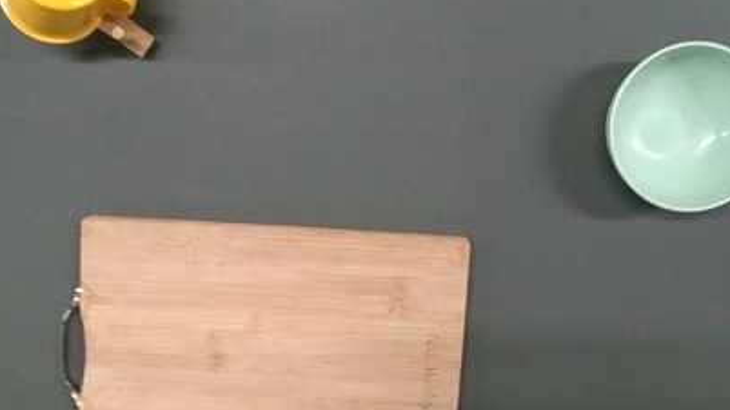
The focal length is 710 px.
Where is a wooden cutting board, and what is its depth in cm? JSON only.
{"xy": [264, 358], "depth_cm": 61.4}
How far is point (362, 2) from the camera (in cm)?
59.4
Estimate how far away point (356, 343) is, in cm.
61.4
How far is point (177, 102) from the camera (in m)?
0.60
